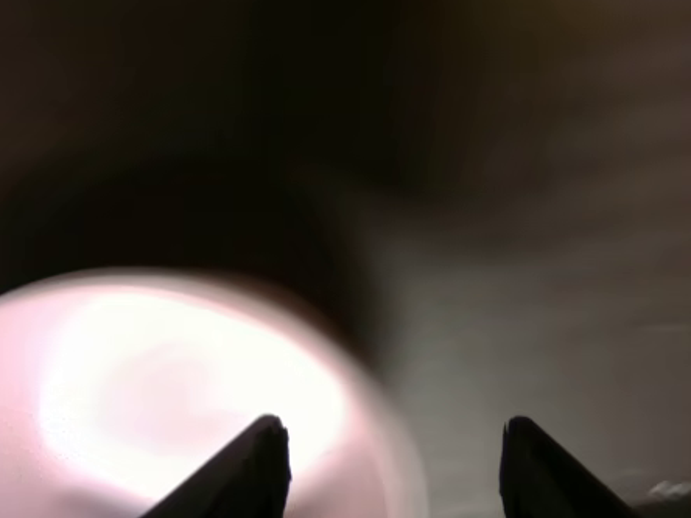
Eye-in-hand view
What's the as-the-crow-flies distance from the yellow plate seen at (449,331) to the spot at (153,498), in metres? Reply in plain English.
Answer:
I can't spot any yellow plate.
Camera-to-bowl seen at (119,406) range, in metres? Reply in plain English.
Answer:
Depth: 0.154 meters.
